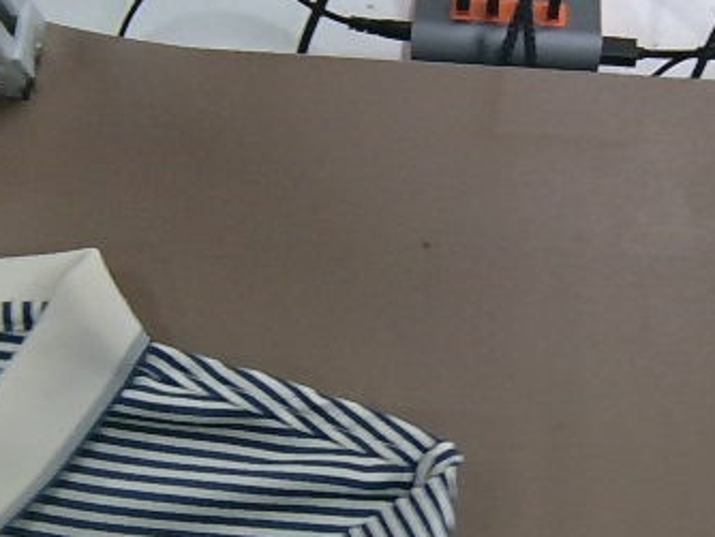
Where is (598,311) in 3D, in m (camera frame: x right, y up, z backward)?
(0.091, -0.016, -0.366)

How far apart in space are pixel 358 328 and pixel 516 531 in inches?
3.74

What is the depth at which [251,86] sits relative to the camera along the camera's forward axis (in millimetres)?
408

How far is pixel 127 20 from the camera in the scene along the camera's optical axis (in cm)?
53.8

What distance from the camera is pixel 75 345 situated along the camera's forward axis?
1.209ft

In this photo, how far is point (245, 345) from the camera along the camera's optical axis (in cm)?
37.5

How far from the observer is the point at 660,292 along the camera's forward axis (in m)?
0.366

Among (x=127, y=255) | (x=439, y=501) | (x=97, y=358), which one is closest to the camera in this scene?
(x=439, y=501)

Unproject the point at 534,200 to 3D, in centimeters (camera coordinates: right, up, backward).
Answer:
(6.9, 2.7, -38.2)

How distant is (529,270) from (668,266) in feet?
0.176

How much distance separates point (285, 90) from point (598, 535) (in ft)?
0.692

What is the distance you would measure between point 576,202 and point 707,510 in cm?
12.7

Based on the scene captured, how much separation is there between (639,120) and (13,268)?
24.6 cm

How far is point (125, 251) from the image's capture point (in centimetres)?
39.1

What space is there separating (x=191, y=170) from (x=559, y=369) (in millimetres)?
162

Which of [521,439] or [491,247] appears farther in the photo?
[491,247]

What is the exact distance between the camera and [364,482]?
1.143ft

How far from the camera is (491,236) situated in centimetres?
37.9

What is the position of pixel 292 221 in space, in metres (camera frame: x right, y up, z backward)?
(-0.024, 0.018, -0.388)

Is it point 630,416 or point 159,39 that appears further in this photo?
point 159,39

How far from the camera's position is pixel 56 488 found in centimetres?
36.0

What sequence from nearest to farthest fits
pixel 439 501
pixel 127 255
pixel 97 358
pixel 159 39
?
pixel 439 501, pixel 97 358, pixel 127 255, pixel 159 39
